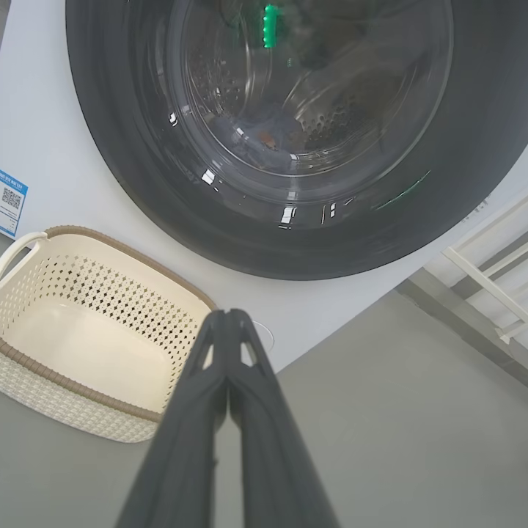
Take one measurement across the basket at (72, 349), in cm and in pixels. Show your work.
Physical size ≈ 23.0 cm
Endpoints: (42, 413), (123, 245)
Size in pixels = √((123 − 42)² + (413 − 245)²) = 187 px
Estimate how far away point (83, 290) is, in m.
0.535
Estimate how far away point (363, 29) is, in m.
0.354
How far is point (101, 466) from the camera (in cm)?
42.2
